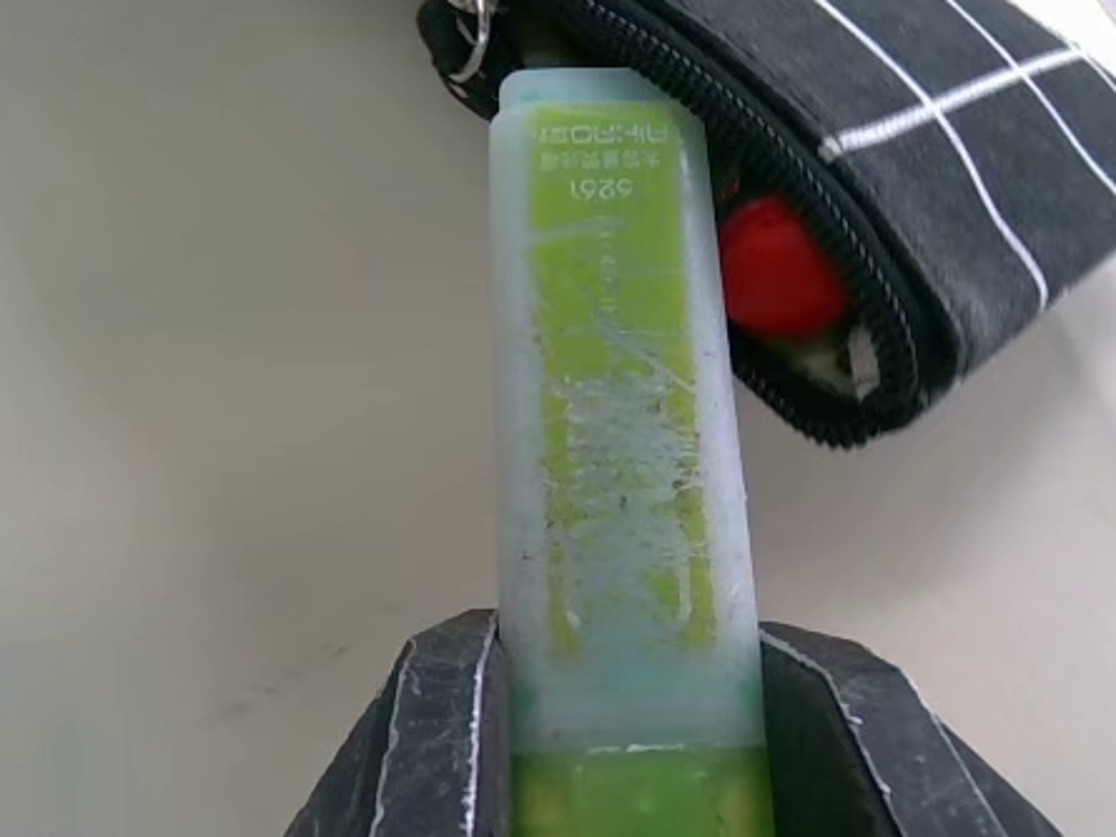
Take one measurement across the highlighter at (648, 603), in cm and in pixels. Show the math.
Physical size ≈ 2.3 cm
Edges: (500, 606), (753, 602)
Size in pixels = √((753 - 500)² + (606 - 602)²) = 253 px
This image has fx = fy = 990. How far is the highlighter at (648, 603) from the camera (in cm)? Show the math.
Distance = focal length · physical size / size in pixels = 990 · 2.3 / 253 = 9.0 cm
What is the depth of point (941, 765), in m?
0.068
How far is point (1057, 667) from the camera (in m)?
0.150
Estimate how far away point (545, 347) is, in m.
0.099
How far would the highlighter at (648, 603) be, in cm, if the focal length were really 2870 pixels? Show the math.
Distance = focal length · physical size / size in pixels = 2870 · 2.3 / 253 = 26.1 cm
